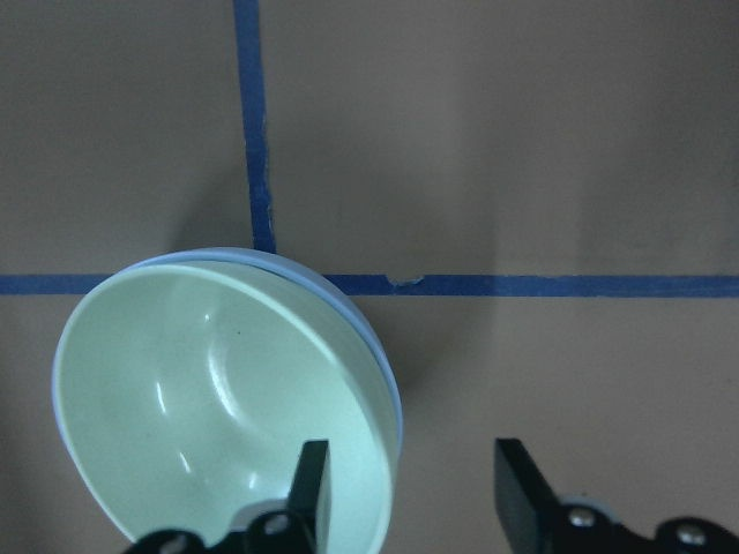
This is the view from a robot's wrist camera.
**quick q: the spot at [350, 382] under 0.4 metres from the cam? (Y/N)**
Y

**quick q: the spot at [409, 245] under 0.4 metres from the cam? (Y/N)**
Y

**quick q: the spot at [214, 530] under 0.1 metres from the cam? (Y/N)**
N

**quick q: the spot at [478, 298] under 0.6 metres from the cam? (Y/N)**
Y

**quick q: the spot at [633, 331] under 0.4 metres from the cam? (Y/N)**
Y

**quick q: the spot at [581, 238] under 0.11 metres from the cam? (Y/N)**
N

